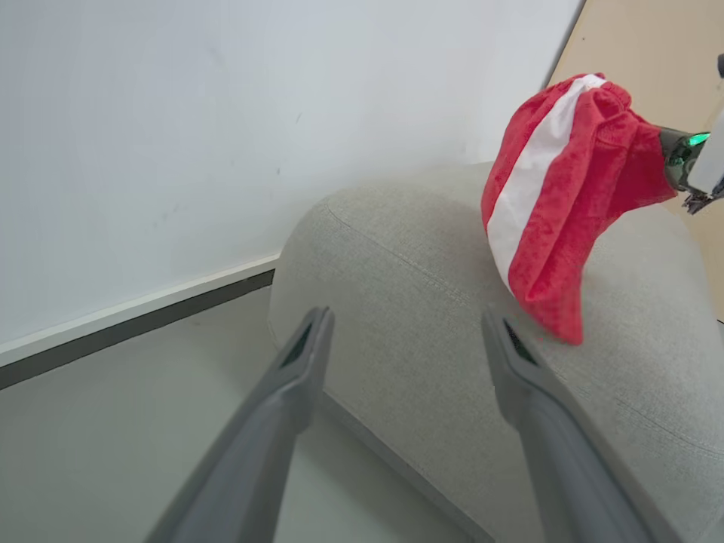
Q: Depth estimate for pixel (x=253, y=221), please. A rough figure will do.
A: 70 centimetres
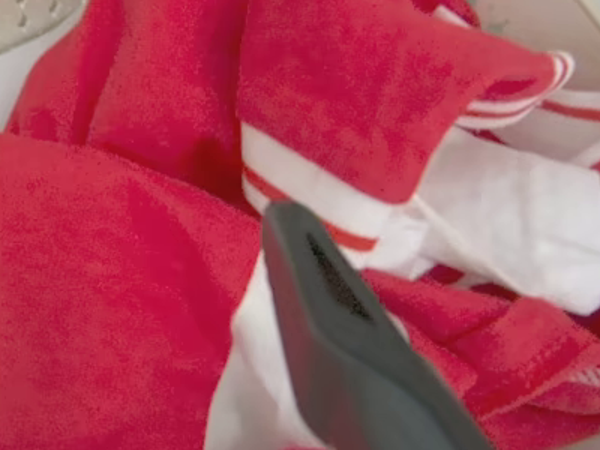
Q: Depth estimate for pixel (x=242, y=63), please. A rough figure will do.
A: 18 centimetres
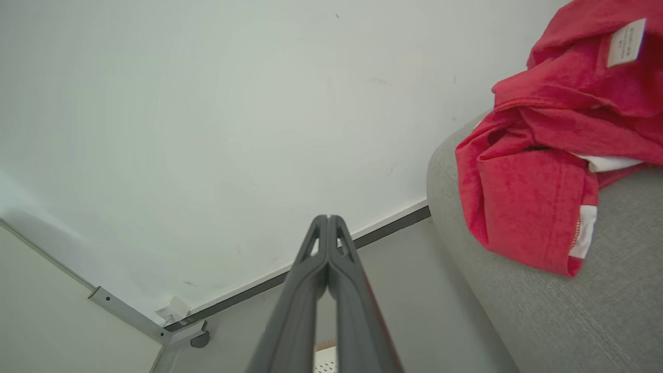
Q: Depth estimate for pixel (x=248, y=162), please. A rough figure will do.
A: 68 centimetres
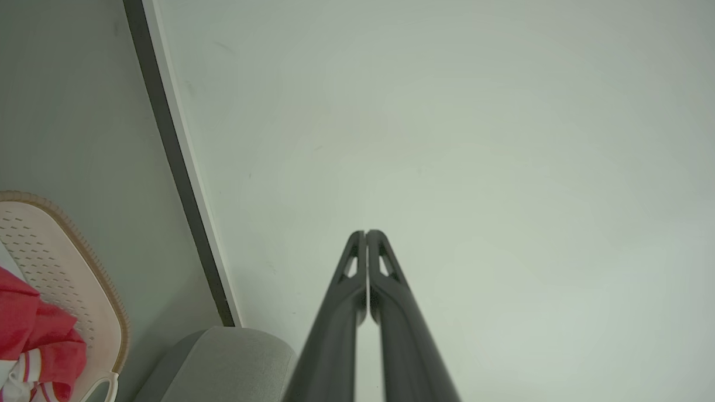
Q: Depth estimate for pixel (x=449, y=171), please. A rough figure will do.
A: 67 centimetres
